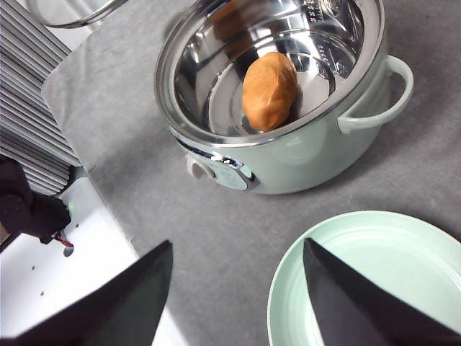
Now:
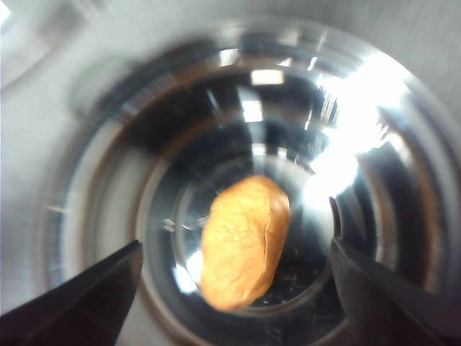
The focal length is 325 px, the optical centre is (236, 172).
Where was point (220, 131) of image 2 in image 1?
[252, 51]
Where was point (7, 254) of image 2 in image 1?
[135, 169]
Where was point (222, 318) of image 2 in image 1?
hidden
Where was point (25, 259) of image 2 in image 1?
[146, 168]
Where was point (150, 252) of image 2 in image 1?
[218, 126]
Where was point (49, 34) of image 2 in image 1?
[151, 52]
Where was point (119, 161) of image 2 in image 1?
[197, 67]
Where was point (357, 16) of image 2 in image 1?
out of view
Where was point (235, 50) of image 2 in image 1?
out of view
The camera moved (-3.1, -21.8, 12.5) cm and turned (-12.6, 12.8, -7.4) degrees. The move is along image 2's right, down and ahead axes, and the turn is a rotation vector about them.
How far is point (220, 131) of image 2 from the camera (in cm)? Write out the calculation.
Match in image 1: (252, 51)
Lens distortion: small
Corrected for the turn = (252, 51) rotated by (12.6, -12.8, 7.4) degrees = (199, -42)
Disparity in y = -42 - 131 = -173 px
Pixels from centre = -42 - 172 = -214 px
Depth = (focal length · move down - pixels from centre · move ahead) / disparity = (325 · (-21.8) - (-214) · 12.5) / (-173) = (-7085 - (-2675)) / (-173) = -4410 / (-173) = 25.5 cm
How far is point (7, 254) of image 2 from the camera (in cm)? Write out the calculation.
Match in image 1: (135, 169)
Lens distortion: small
Corrected for the turn = (135, 169) rotated by (12.6, -12.8, 7.4) degrees = (49, 72)
Disparity in y = 72 - 254 = -182 px
Pixels from centre = 72 - 172 = -100 px
Depth = (focal length · move down - pixels from centre · move ahead) / disparity = (325 · (-21.8) - (-100) · 12.5) / (-182) = (-7085 - (-1250)) / (-182) = -5835 / (-182) = 32.1 cm
